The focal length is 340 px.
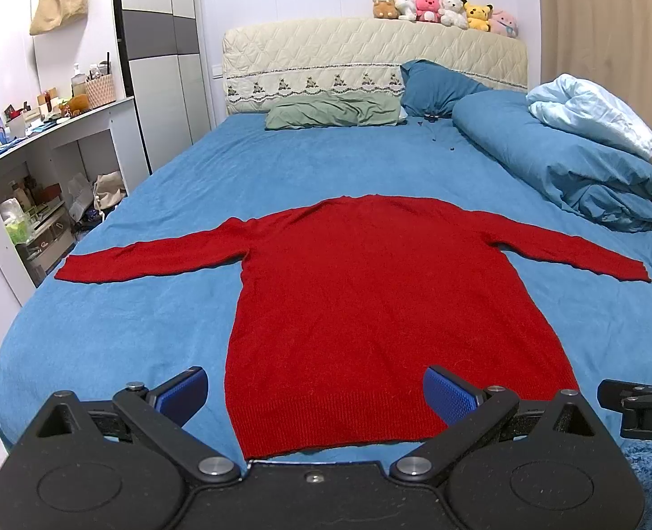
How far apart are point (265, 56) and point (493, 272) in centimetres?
179.1

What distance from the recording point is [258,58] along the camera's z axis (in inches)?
63.63

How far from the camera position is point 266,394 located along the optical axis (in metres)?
0.252

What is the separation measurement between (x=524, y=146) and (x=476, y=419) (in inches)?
35.29

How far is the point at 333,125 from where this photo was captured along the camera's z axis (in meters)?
1.395

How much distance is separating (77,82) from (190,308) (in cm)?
126.3

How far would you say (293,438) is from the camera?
0.219m

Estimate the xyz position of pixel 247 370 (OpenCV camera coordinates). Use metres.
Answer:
(-0.068, 0.091, 0.274)

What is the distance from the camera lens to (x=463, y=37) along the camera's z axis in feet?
4.686

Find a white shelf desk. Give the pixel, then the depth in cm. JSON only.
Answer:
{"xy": [40, 161], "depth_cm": 95.5}

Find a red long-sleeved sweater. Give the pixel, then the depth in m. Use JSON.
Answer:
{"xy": [373, 296], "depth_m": 0.355}

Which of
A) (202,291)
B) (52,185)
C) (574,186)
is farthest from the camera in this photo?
(52,185)

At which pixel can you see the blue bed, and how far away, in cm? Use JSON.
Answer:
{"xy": [130, 323], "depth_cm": 34.4}

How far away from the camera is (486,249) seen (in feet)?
1.410

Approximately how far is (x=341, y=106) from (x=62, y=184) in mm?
1235

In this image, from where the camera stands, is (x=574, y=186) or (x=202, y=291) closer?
(x=202, y=291)

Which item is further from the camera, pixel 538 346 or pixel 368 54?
pixel 368 54

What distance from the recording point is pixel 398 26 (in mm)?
1457

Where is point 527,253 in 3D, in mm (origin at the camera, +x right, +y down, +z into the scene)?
(291, -21, 422)

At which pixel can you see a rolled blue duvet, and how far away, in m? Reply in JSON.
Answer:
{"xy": [562, 170], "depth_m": 0.630}

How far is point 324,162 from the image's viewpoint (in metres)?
0.944
